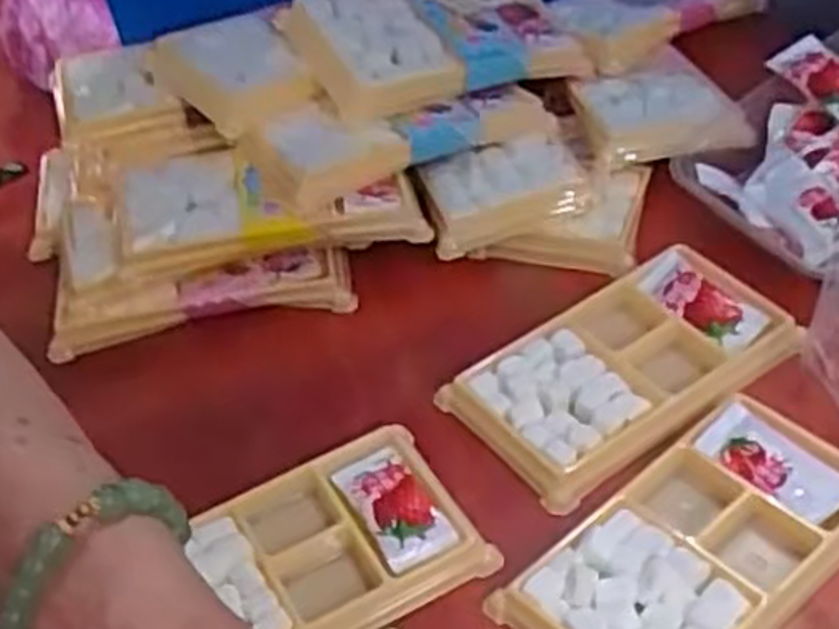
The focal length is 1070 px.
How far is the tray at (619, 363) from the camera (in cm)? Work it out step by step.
Opposite edges: (496, 455), (741, 282)
Real size ~ 12.3 cm
Apparent size = sqrt((741 - 496)**2 + (455 - 282)**2) = 300 px
Distance = focal length * real size / apparent size = 1070 * 12.3 / 300 = 43.9 cm
